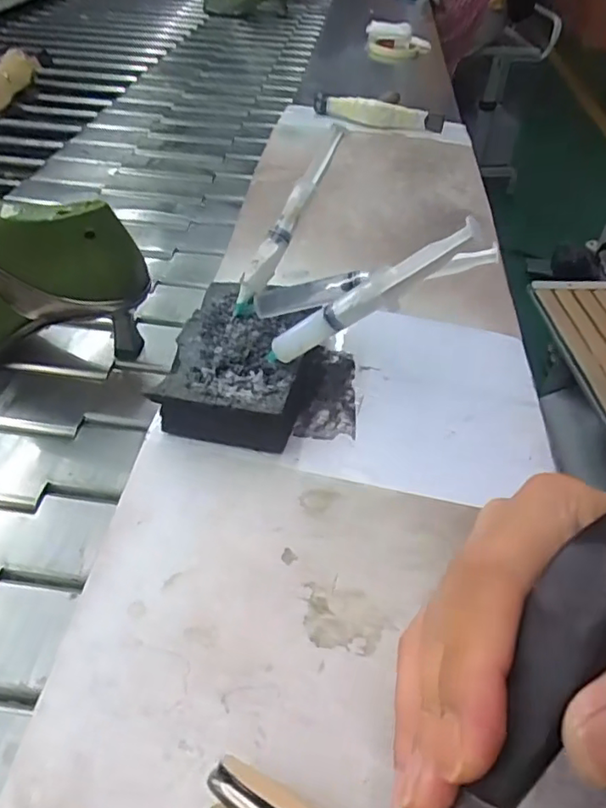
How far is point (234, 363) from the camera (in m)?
0.358
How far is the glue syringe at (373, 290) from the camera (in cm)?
31.2
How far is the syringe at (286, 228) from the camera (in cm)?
38.7
